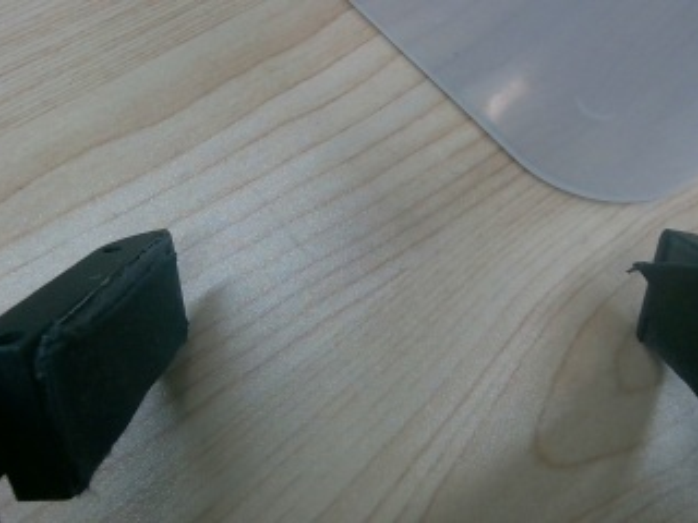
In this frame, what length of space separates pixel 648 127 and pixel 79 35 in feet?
0.49

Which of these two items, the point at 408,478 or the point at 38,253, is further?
the point at 38,253

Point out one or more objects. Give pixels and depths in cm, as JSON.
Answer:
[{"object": "box", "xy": [614, 88], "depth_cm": 11.7}]

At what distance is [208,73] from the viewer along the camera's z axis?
0.12 metres

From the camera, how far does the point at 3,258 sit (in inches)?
4.24

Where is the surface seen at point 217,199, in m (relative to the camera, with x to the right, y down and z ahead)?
(-0.030, -0.014, 0.111)

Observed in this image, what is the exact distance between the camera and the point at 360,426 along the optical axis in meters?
0.09

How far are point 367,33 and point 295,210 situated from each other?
57mm

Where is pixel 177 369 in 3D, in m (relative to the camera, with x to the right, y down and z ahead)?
(-0.034, 0.022, 0.096)

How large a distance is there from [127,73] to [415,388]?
10.8 cm

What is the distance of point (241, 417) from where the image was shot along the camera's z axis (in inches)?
3.63

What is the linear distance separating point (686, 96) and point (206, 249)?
124 mm

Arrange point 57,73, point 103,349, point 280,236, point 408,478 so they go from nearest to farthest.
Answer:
point 103,349 → point 408,478 → point 280,236 → point 57,73

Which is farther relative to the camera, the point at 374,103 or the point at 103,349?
the point at 374,103

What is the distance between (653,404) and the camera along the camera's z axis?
0.09 meters

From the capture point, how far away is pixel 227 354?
0.318ft

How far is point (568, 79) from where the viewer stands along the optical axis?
0.388 ft

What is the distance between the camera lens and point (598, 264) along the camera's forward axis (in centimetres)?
10.0
